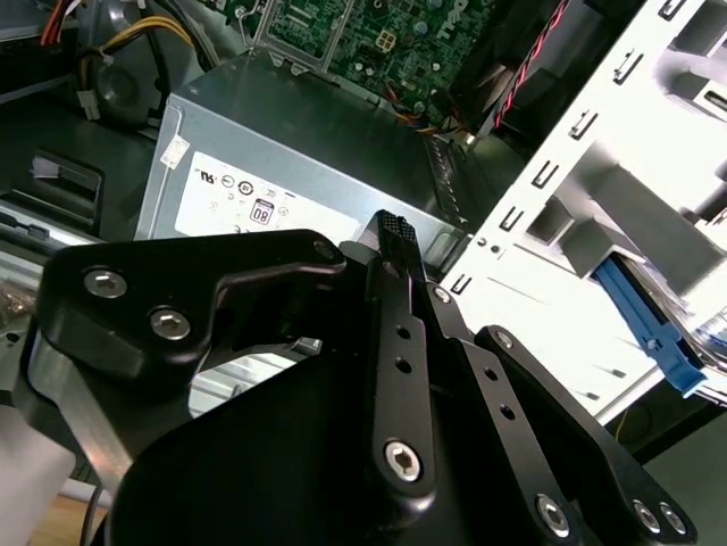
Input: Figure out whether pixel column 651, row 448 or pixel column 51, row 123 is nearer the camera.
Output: pixel column 51, row 123
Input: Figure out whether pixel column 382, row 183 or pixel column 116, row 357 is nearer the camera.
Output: pixel column 116, row 357
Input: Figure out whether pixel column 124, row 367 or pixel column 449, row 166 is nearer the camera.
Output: pixel column 124, row 367
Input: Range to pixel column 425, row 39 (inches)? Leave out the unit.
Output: 11.3
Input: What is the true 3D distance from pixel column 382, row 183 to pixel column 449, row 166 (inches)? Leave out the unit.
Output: 3.5
